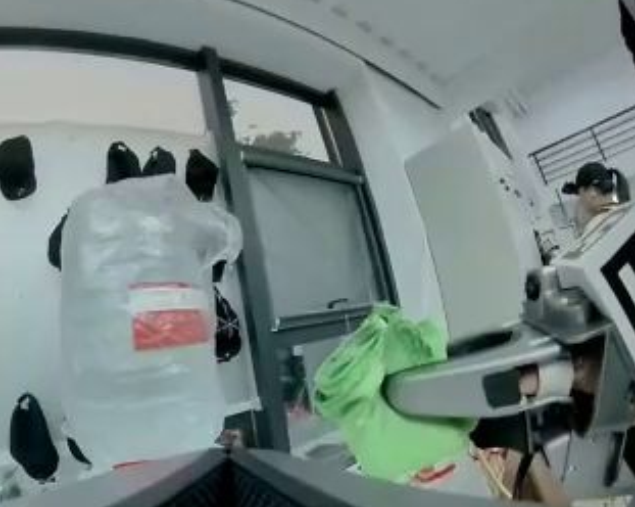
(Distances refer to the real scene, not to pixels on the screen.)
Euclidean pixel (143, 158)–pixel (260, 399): 1075mm.
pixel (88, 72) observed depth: 1073mm.
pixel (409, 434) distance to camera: 169mm.
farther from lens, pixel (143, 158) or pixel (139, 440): Pixel (143, 158).
